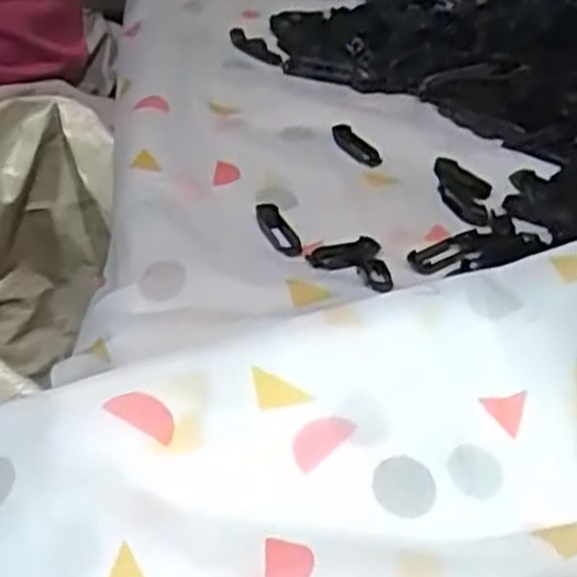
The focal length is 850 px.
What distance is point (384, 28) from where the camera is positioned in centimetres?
83.1

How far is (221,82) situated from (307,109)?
3.45 inches

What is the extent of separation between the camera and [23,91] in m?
0.813

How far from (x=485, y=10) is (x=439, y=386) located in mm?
483

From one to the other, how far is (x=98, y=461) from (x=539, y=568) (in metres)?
0.203

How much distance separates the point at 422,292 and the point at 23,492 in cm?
23.8

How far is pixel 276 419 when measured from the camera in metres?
0.439

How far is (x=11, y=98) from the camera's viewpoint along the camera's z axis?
0.790 metres

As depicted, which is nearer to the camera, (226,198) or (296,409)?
(296,409)

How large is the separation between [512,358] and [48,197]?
538 mm

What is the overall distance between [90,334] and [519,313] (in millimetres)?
248

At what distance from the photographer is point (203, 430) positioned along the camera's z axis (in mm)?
433

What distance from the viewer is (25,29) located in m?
0.871

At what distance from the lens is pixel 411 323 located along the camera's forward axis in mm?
470

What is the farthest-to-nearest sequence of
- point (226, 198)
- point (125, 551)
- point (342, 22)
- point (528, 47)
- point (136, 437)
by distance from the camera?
1. point (342, 22)
2. point (528, 47)
3. point (226, 198)
4. point (136, 437)
5. point (125, 551)

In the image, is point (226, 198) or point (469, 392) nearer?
point (469, 392)

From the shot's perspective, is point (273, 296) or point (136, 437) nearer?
point (136, 437)

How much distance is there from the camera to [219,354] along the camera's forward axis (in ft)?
1.523

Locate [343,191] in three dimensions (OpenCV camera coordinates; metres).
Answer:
(0.042, -0.074, 0.650)

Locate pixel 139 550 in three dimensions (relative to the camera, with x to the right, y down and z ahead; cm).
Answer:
(-6.6, 11.4, 37.5)

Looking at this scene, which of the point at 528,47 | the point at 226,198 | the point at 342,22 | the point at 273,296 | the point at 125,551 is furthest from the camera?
the point at 342,22

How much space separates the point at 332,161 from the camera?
0.698 m

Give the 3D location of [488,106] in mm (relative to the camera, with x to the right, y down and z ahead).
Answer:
(180, -165, 767)
